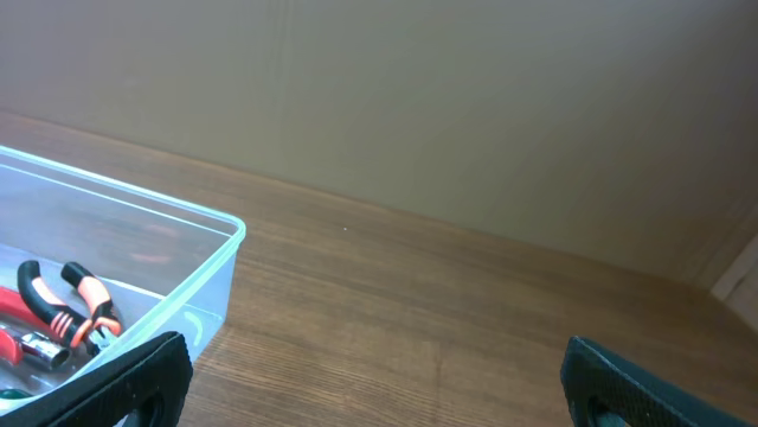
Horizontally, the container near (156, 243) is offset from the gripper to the left.
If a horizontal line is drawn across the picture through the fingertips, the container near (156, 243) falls above it.
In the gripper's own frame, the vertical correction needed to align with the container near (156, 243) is 90 mm down.
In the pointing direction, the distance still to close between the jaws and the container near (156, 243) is 215 mm.
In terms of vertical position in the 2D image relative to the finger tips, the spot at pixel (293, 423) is further down.
